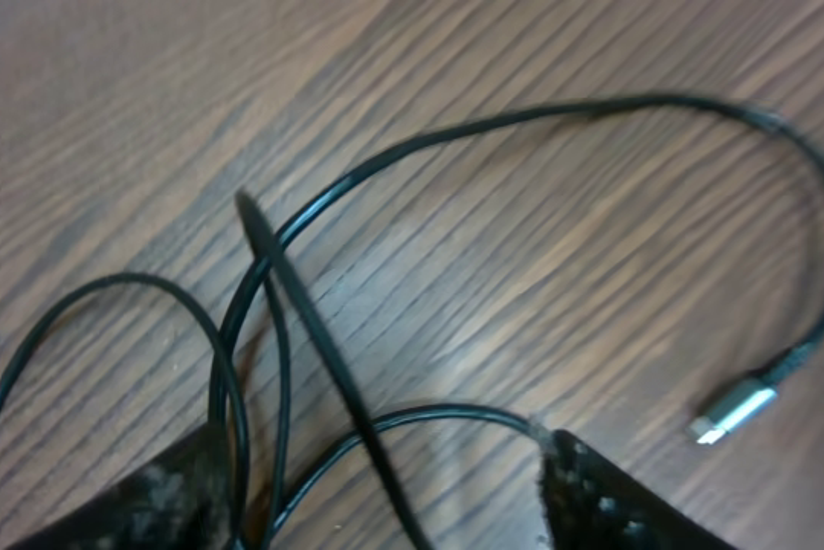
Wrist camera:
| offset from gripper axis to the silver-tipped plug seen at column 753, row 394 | 128 mm to the right, 42 mm down |
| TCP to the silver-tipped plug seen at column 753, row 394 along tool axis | 67 mm |
